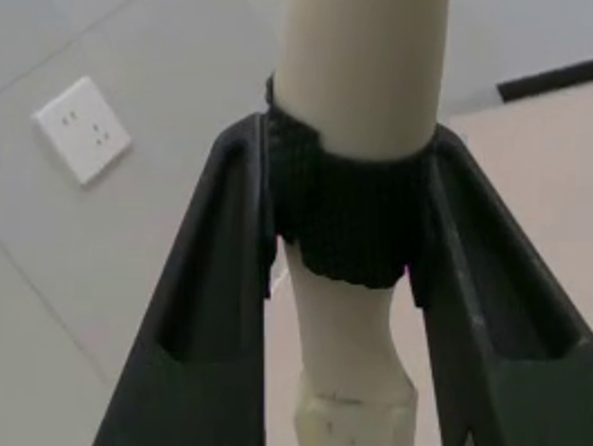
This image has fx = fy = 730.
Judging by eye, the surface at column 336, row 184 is 9.7 cm from the camera.
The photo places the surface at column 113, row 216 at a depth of 79.7 cm.
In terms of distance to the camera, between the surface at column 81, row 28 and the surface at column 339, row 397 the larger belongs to the surface at column 81, row 28.
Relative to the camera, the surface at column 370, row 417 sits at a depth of 12.7 cm.
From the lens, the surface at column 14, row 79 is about 72.7 cm away.
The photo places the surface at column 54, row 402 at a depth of 69.5 cm.
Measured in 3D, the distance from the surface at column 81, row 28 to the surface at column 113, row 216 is 21.8 cm.
